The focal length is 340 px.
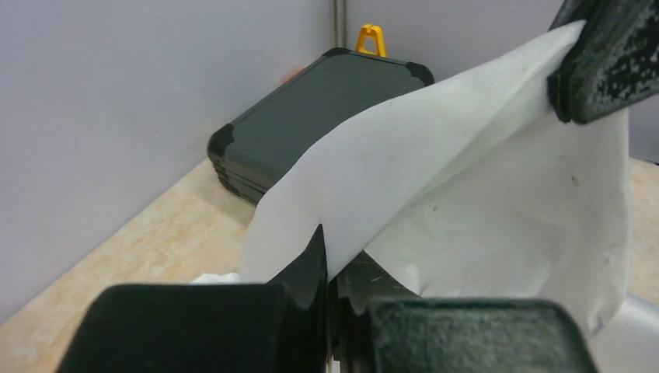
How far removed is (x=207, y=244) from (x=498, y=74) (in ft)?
1.50

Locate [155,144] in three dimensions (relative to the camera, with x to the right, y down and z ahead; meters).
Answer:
(-0.265, -0.063, 0.493)

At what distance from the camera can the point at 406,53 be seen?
0.73 metres

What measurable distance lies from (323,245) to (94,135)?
1.410ft

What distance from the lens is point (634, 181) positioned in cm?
52.1

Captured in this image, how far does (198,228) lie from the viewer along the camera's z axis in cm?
48.7

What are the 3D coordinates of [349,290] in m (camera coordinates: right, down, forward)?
(0.003, 0.024, 0.078)

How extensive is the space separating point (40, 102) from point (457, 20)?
657 mm

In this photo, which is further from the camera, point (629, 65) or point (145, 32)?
point (145, 32)

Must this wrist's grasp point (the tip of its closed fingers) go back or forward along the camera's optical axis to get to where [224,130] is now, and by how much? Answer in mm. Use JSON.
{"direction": "forward", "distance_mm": 325}

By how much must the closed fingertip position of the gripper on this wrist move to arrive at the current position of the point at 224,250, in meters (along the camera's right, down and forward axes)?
(-0.151, 0.069, 0.311)

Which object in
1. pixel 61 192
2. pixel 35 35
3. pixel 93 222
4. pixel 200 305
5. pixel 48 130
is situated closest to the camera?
pixel 200 305

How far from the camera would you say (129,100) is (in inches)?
17.20

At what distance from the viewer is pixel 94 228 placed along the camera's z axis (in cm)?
45.9

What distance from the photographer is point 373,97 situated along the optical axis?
1.648 ft

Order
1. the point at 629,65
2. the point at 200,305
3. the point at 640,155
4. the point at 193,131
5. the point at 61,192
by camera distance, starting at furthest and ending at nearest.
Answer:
the point at 640,155
the point at 193,131
the point at 61,192
the point at 629,65
the point at 200,305

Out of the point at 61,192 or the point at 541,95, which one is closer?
the point at 541,95

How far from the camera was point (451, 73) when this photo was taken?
2.325 feet

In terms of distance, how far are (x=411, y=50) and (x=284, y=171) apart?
18.89 inches

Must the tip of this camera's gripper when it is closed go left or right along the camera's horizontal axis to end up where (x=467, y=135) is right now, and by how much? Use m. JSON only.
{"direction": "right", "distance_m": 0.036}

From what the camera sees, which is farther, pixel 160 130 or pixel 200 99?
pixel 200 99

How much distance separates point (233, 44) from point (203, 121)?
0.14 meters

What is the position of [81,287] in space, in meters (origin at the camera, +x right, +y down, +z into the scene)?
(-0.329, 0.130, 0.430)

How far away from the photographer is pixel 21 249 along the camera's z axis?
393 mm

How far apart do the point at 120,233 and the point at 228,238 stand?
16.1cm

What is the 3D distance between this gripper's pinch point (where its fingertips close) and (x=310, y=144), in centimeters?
29.8

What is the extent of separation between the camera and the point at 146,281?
0.43 meters
